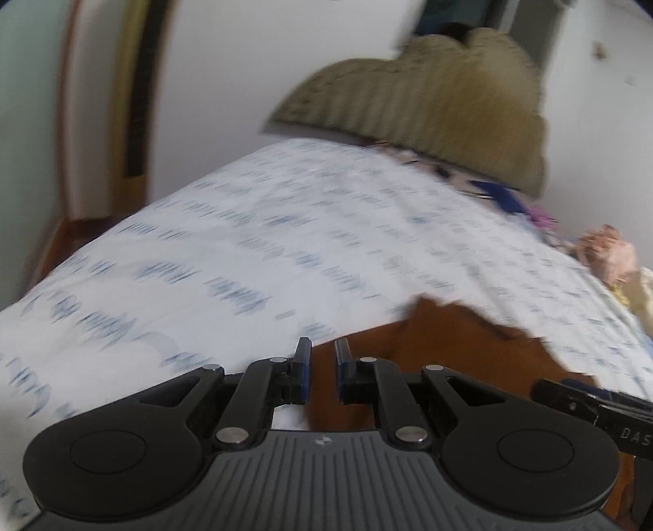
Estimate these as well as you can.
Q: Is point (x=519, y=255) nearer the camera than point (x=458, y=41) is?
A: Yes
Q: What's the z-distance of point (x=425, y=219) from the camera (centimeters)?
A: From the lens, point (x=425, y=219) is about 45.3 centimeters away.
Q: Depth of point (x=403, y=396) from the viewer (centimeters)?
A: Point (x=403, y=396) sits 7.5 centimeters from the camera.
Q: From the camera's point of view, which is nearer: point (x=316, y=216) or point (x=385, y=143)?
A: Between point (x=316, y=216) and point (x=385, y=143), the one that comes first in depth is point (x=316, y=216).
